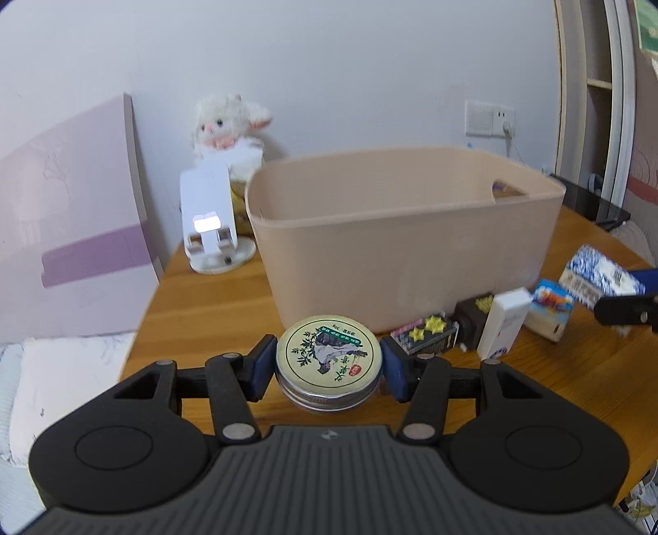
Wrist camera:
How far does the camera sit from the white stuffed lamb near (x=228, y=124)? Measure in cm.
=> about 50 cm
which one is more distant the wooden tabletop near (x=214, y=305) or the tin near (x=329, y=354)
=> the wooden tabletop
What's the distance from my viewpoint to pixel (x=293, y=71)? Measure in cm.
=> about 55 cm
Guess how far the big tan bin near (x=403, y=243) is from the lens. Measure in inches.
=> about 8 in
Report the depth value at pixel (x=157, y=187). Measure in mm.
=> about 625 mm
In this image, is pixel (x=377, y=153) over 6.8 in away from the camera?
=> yes
